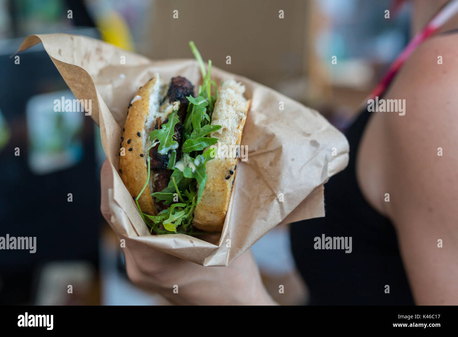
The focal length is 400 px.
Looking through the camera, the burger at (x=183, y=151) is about 27cm away.
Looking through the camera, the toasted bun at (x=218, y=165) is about 27cm away.
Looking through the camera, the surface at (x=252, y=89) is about 31cm away.
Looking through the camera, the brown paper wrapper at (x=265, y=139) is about 28cm away.
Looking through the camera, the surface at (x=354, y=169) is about 34cm away.
